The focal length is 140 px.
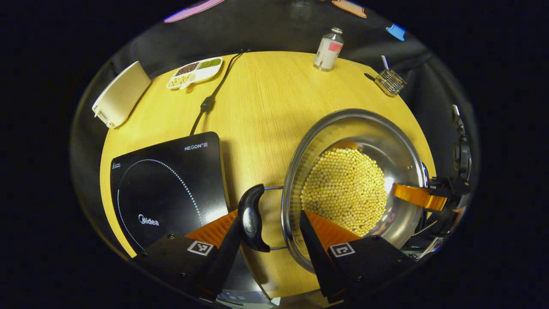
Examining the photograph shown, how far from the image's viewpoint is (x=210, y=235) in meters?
0.082

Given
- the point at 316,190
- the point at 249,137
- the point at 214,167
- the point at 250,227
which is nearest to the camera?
the point at 250,227

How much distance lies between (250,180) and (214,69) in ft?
1.123

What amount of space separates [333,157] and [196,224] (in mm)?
209

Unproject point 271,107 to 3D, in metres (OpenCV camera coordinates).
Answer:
(-0.006, -0.107, 0.247)

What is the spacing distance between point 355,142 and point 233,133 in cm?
20.2

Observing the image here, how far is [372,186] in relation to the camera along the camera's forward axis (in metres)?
0.180

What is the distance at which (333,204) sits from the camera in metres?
0.172

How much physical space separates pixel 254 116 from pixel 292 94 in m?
0.107

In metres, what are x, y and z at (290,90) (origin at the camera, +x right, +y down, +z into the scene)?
(0.035, -0.164, 0.269)

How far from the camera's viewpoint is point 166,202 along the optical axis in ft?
0.393

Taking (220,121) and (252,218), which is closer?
(252,218)

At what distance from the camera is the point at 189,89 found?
0.263 metres

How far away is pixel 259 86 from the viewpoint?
0.270 m

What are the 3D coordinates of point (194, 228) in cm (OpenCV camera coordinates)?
(-8.9, 9.1, 11.4)

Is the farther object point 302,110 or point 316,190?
point 302,110

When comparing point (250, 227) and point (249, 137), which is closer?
point (250, 227)

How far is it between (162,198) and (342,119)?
253mm

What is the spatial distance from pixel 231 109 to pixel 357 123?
21.9 centimetres

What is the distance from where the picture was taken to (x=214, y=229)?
0.092 meters

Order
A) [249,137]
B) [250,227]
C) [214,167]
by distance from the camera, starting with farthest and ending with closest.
[249,137]
[214,167]
[250,227]

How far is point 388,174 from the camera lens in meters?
0.179

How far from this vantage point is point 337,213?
0.547 ft
